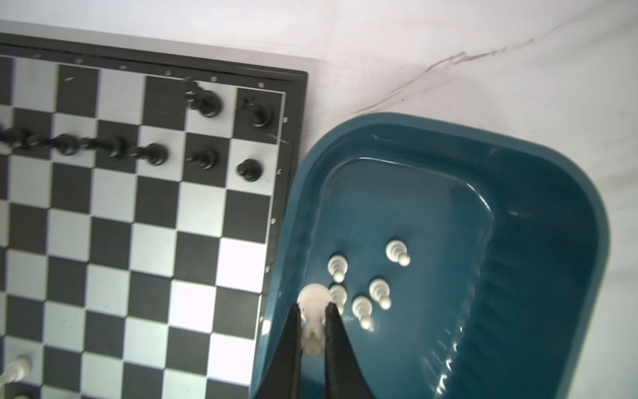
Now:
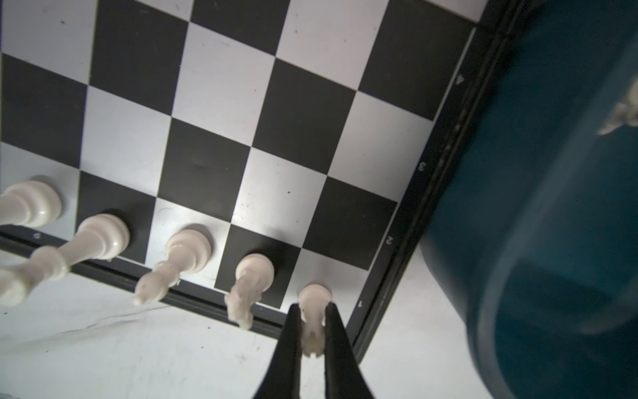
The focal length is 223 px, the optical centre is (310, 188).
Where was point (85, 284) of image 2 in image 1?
out of view
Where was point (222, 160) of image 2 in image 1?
[151, 378]
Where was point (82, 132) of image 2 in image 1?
[80, 375]
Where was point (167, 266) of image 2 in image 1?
out of view
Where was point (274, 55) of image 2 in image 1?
[167, 323]
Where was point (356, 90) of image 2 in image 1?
[210, 333]
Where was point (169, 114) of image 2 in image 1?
[122, 359]
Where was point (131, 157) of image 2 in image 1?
[105, 383]
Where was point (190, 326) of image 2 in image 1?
out of view
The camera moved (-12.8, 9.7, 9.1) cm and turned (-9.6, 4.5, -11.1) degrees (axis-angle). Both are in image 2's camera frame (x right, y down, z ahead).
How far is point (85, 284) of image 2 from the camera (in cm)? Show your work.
In image 1: out of view, so can't triangulate
Depth ~ 13.8 cm
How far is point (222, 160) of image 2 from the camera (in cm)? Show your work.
In image 1: (151, 378)
Lens distortion: small, but non-square pixels can throw off triangulation
Depth ~ 9.9 cm
